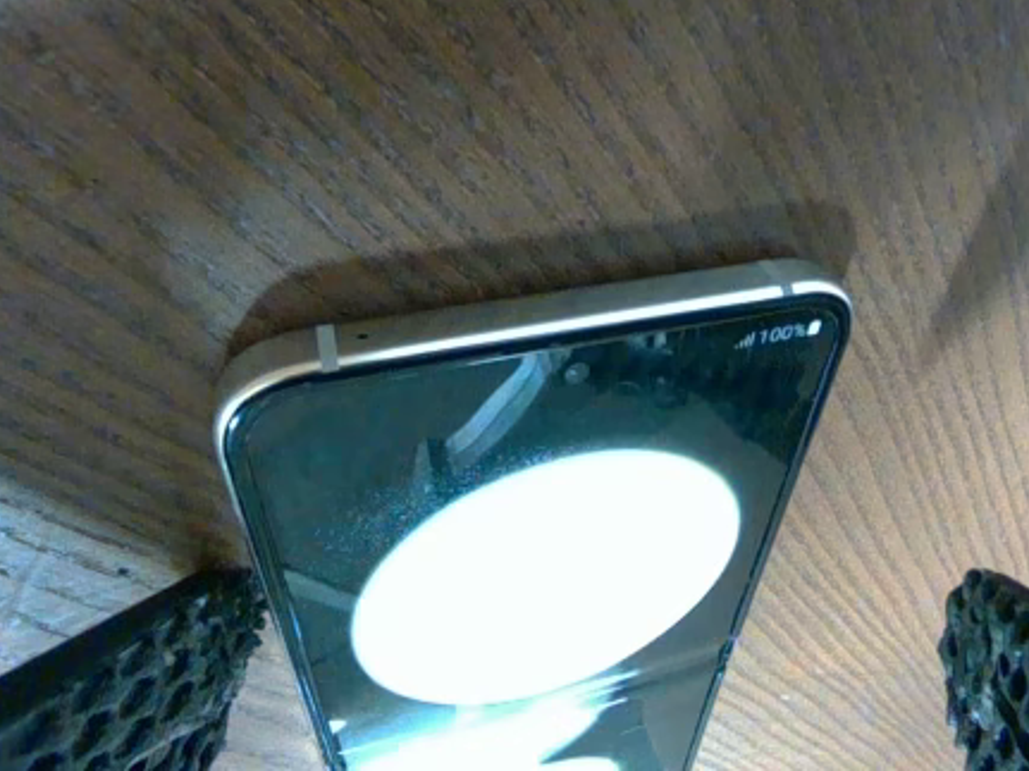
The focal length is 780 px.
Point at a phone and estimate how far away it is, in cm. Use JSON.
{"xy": [512, 461], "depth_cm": 8.9}
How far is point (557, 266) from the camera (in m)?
0.083
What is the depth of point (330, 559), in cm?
8.8
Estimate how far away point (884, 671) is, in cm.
19.8
